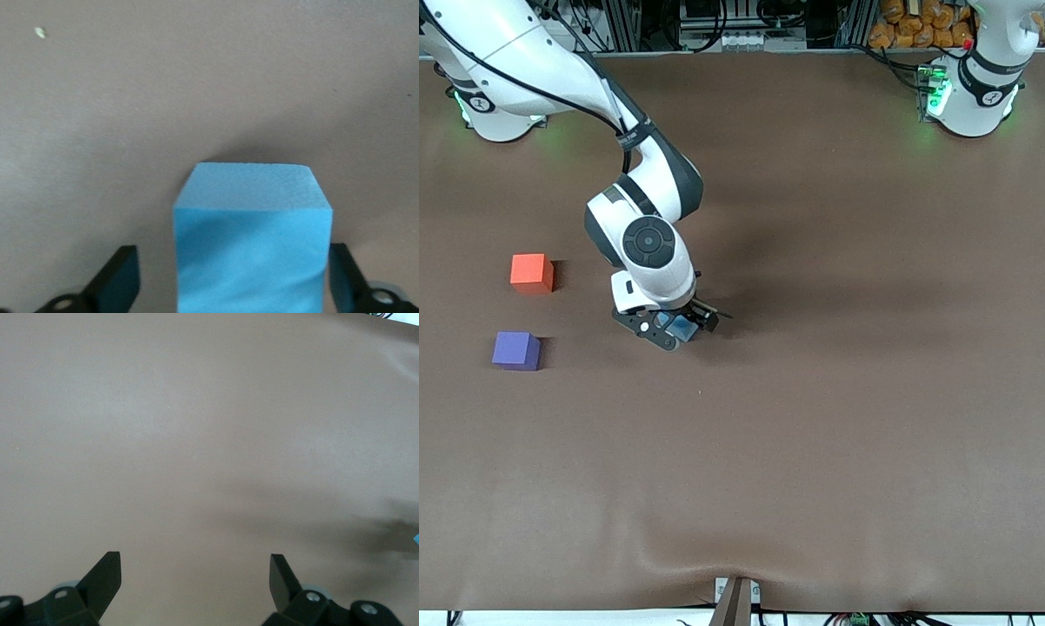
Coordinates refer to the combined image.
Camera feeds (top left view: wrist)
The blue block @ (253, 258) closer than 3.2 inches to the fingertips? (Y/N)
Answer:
Y
